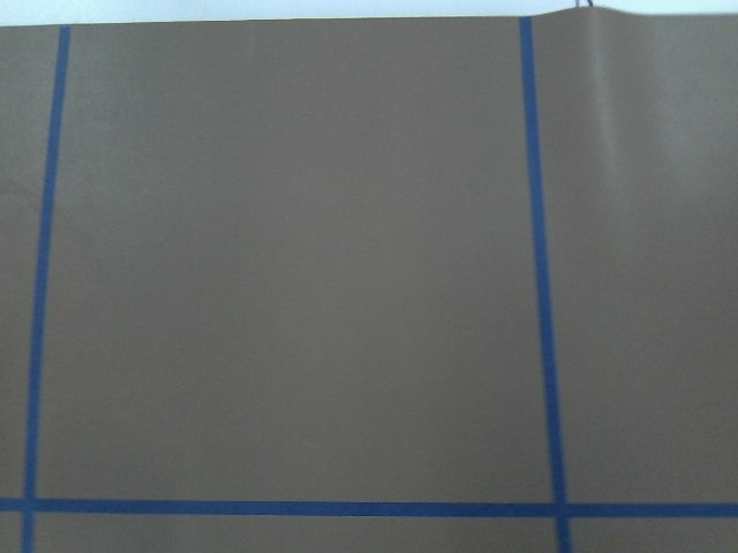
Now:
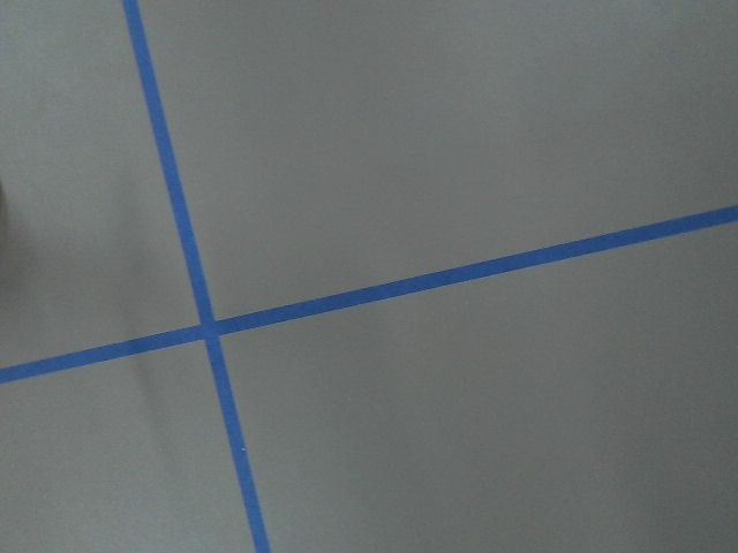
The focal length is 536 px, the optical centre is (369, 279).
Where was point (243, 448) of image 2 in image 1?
out of view
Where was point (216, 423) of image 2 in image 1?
out of view
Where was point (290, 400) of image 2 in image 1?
out of view
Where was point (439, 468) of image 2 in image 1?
out of view
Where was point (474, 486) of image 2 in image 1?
out of view
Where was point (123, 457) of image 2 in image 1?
out of view
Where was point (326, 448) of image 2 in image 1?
out of view
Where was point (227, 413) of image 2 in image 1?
out of view
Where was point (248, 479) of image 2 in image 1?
out of view
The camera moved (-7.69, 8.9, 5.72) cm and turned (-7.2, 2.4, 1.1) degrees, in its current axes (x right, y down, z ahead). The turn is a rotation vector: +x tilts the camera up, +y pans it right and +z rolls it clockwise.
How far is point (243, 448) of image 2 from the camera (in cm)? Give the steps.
Match in image 1: out of view, so can't triangulate
Depth by eye ≈ 36.3 cm
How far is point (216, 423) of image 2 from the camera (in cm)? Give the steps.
Match in image 1: out of view, so can't triangulate
Depth by eye ≈ 36.4 cm
